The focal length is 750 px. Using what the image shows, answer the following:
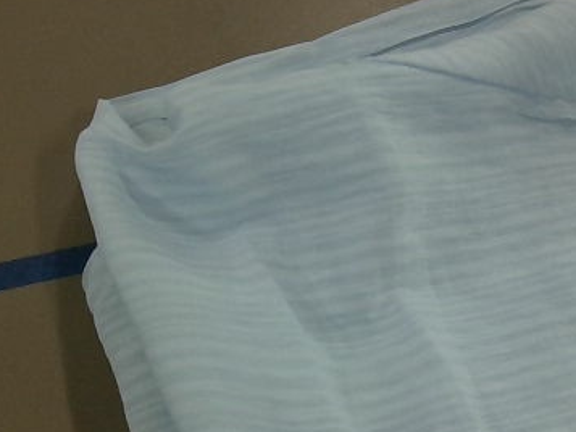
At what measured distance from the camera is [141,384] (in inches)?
8.40

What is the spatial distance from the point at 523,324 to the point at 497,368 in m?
0.02

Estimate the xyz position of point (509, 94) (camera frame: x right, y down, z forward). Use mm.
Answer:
(78, -42, 273)

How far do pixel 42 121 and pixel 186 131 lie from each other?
0.197 feet

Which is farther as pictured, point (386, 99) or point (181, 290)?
point (386, 99)

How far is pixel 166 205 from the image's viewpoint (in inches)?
9.35

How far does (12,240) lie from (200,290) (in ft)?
0.24

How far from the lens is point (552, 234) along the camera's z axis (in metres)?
0.26

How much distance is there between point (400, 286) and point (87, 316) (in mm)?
101

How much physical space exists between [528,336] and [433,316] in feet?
0.10

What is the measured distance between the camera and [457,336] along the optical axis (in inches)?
9.28

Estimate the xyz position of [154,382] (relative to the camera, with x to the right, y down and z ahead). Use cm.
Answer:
(-3.8, 4.8, 21.0)

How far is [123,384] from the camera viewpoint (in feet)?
0.71

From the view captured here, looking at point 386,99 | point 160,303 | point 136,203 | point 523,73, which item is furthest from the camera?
point 523,73

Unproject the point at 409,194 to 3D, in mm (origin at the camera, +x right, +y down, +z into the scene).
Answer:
(39, -7, 248)

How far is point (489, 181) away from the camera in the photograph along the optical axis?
0.858ft

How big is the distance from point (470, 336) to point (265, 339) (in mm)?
66

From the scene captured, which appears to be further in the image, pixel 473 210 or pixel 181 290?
pixel 473 210

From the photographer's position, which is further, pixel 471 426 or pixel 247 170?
pixel 247 170

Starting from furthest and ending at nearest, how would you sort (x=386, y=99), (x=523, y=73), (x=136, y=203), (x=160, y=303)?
(x=523, y=73) > (x=386, y=99) > (x=136, y=203) > (x=160, y=303)

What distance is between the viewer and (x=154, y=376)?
205mm

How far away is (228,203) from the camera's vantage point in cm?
24.2

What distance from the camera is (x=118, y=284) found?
0.714 feet
